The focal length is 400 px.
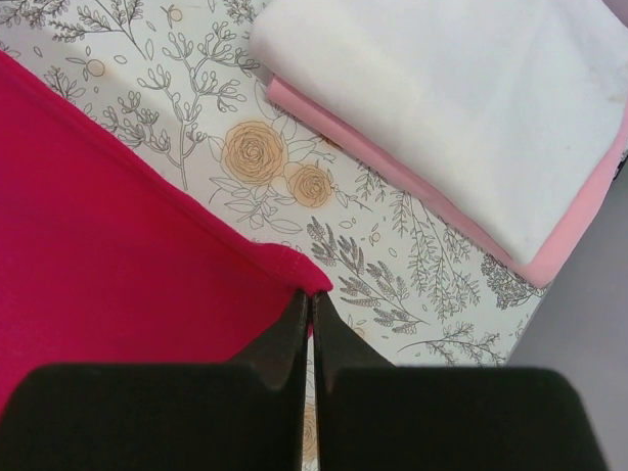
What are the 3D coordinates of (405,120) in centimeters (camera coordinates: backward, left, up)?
(-23.1, -5.3, 6.6)

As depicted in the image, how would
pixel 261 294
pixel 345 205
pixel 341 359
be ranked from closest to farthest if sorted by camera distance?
pixel 341 359 → pixel 261 294 → pixel 345 205

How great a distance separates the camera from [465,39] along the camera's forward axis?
0.814 ft

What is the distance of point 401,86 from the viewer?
23.0 centimetres

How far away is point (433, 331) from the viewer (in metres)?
0.287

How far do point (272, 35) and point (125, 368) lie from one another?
21.8cm

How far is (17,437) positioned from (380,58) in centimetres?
23.7

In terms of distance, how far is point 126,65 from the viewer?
0.738ft

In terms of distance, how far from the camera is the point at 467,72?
245 mm

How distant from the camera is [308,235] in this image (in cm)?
25.9

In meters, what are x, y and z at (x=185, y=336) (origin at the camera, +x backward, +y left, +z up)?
(-0.176, 0.056, -0.045)

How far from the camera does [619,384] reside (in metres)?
0.271

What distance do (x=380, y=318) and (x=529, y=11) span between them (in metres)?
0.227

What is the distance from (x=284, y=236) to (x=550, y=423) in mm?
227

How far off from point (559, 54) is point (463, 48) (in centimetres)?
7.7

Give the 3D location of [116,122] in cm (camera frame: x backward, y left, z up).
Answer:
(-22.4, 11.0, 6.3)

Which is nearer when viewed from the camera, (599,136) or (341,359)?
(341,359)

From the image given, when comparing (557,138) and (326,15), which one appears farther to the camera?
(557,138)

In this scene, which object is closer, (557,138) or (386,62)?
(386,62)

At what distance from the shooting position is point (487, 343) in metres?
0.302

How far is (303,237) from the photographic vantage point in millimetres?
258

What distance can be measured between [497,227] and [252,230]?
158 millimetres

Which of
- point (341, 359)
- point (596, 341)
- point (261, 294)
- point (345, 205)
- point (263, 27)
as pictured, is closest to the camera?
point (341, 359)
